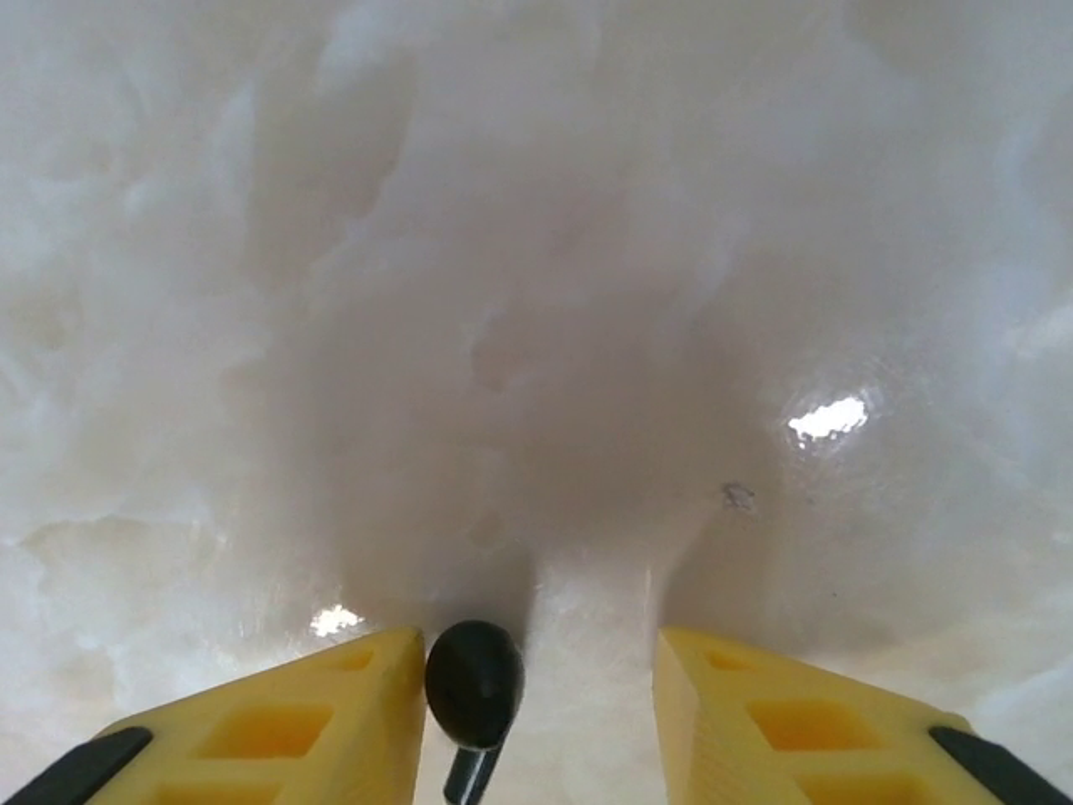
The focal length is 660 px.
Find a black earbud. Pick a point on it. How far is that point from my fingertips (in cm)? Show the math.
Where the fingertips would meet: at (541, 658), depth ≈ 9.3 cm
Black earbud: at (475, 676), depth ≈ 8.7 cm
Ahead = object depth − fingertip depth = 8.7 − 9.3 = -0.6 cm
Right of the fingertips ≈ -0.9 cm
Down from the fingertips ≈ 0.0 cm
Total distance = √(ahead² + right² + down²) = √((-0.6)² + (-0.9)² + 0.0²) = 1.1 cm
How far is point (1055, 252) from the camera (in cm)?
7.3
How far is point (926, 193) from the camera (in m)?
0.071
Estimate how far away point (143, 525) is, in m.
0.092
